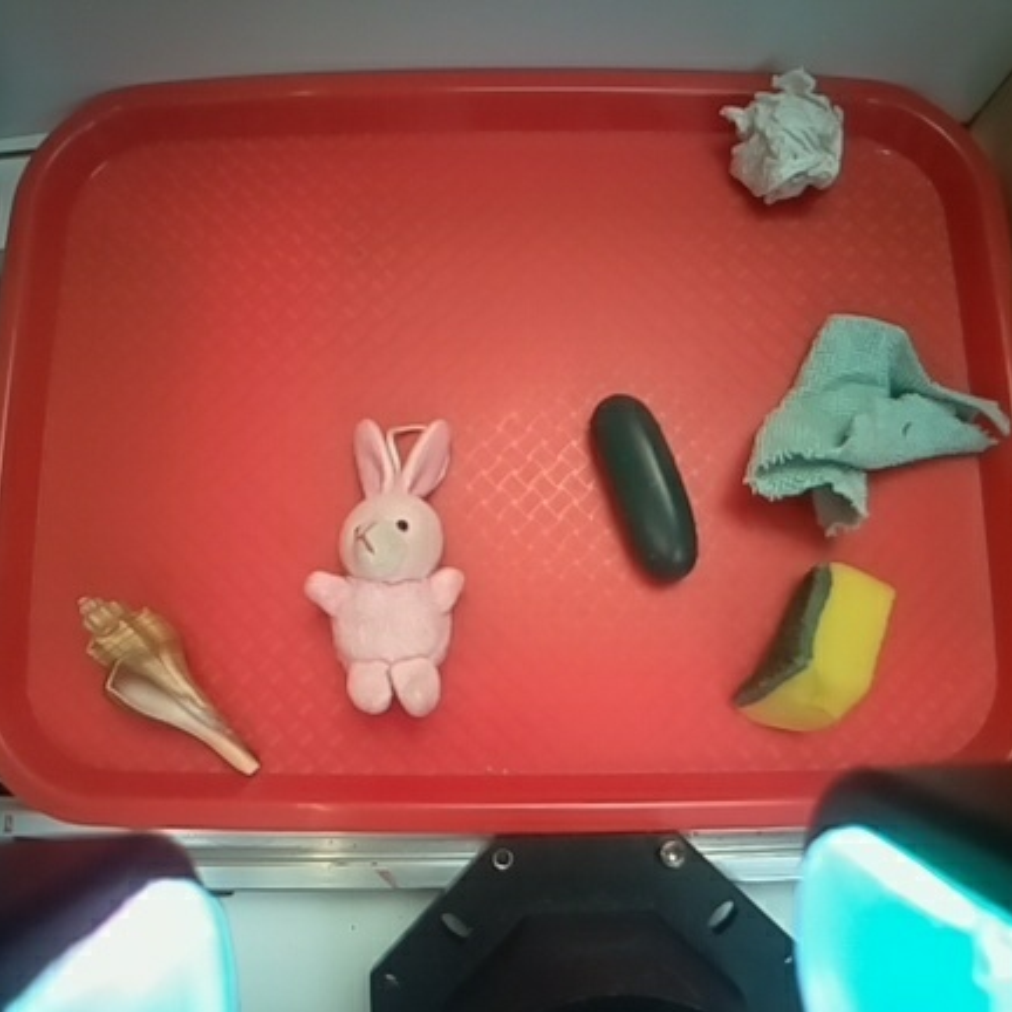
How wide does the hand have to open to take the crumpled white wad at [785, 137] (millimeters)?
Approximately 45 mm.

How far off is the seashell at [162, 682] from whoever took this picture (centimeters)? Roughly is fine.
About 26 cm from the camera.

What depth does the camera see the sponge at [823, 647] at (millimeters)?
257 mm, roughly.

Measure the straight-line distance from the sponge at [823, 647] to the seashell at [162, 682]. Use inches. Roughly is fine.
Just about 9 in.

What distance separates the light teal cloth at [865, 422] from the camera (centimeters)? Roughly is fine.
Somewhere near 27 cm.

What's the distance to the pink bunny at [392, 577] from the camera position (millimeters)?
Roughly 260 mm from the viewpoint.

